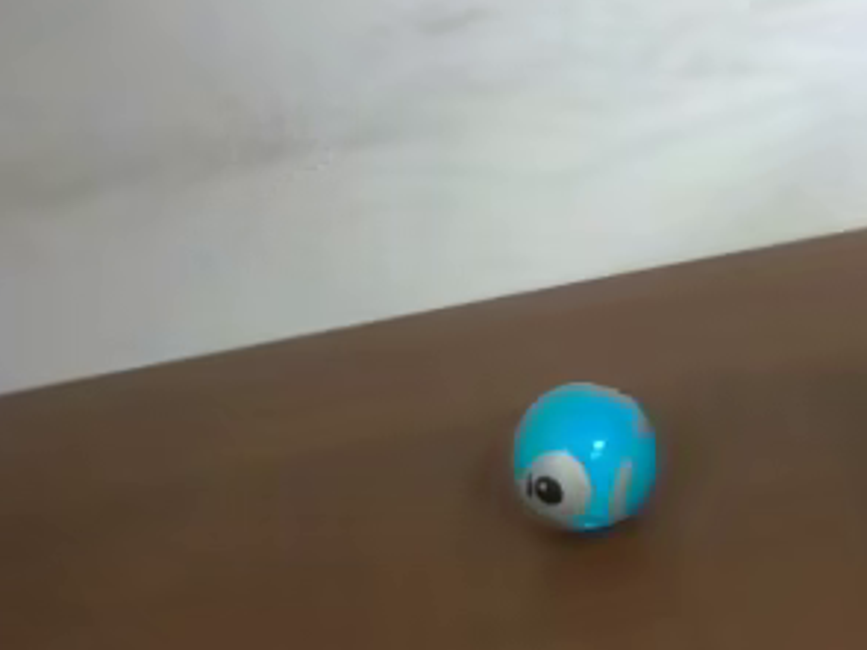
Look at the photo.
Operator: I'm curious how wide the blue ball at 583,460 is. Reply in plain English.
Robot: To fit around the blue ball at 583,460, the fingers should spread 5.6 centimetres.
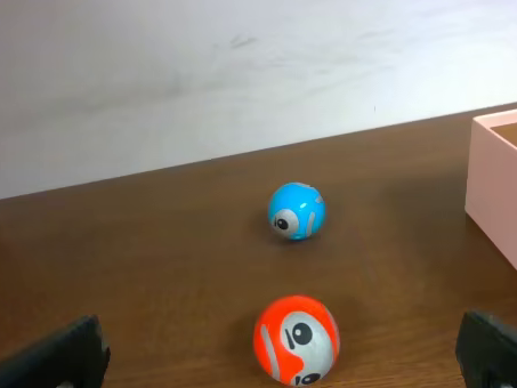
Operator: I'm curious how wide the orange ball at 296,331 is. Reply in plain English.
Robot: To fit around the orange ball at 296,331, the fingers should spread 5.5 centimetres.
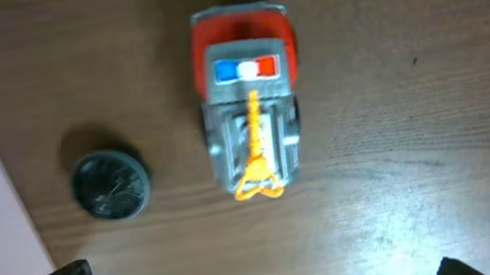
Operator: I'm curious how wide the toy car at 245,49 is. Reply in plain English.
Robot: To fit around the toy car at 245,49, the fingers should spread 4.8 centimetres.
